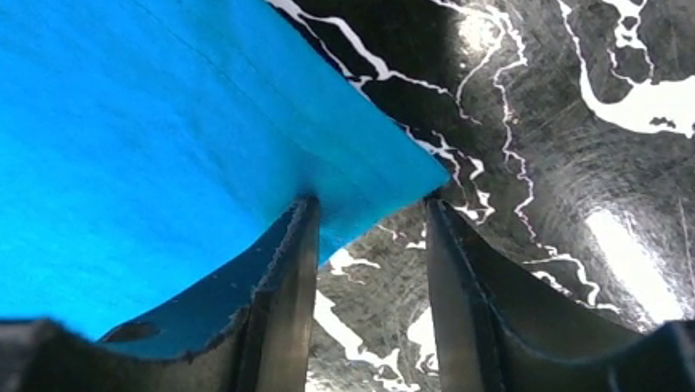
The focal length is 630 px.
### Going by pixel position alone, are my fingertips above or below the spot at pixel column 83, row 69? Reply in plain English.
In the picture, the fingertips are below the spot at pixel column 83, row 69.

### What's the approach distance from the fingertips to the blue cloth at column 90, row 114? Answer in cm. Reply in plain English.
Approximately 1.0cm.

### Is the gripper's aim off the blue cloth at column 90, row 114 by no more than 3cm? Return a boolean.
False

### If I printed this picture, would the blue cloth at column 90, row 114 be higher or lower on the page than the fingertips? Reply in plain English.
In the picture, the blue cloth at column 90, row 114 appears higher than the fingertips.

